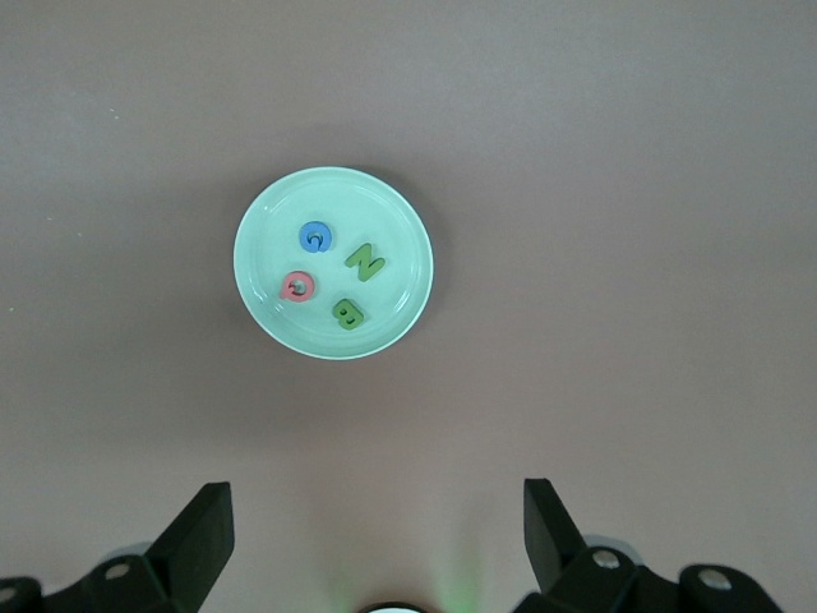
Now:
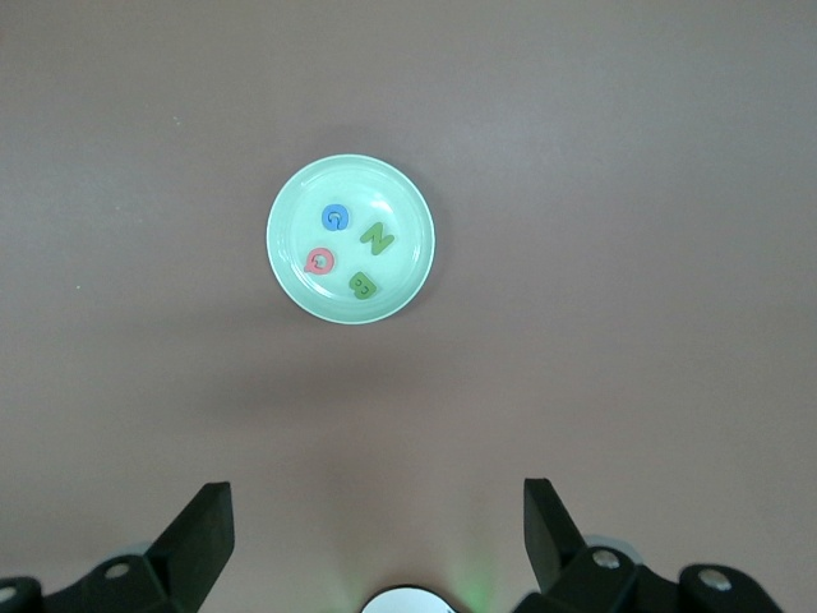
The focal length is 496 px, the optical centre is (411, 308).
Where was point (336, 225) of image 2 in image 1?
[316, 245]
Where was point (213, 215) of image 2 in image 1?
[169, 229]
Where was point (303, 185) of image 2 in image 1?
[276, 200]
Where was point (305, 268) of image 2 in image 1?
[281, 295]
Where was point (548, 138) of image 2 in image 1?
[571, 149]
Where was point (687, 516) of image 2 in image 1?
[681, 540]
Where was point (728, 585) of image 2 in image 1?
on the gripper
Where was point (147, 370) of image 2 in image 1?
[103, 399]
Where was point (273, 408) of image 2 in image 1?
[249, 438]
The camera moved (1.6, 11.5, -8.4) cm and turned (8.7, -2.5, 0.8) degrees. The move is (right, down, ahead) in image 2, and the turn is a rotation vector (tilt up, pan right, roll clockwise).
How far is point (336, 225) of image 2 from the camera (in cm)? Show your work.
Match in image 1: (316, 245)
Lens distortion: small
Corrected for the turn = (316, 245) rotated by (-8.7, 2.5, -0.8) degrees = (339, 322)
Parallax in y = 322 - 225 = 97 px
Pixels from centre = 322 - 308 = 14 px
Depth = (focal length * move down - pixels from centre * move ahead) / parallax = (496 * 11.5 - 14 * (-8.4)) / 97 = (5704 - (-117.6)) / 97 = 5821.6 / 97 = 60.0 cm
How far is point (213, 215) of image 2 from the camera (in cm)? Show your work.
Match in image 1: (169, 229)
Lens distortion: small
Corrected for the turn = (169, 229) rotated by (-8.7, 2.5, -0.8) degrees = (197, 309)
Parallax in y = 309 - 215 = 94 px
Pixels from centre = 309 - 308 = 1 px
Depth = (focal length * move down - pixels from centre * move ahead) / parallax = (496 * 11.5 - 1 * (-8.4)) / 94 = (5704 - (-8.4)) / 94 = 5712.4 / 94 = 60.8 cm
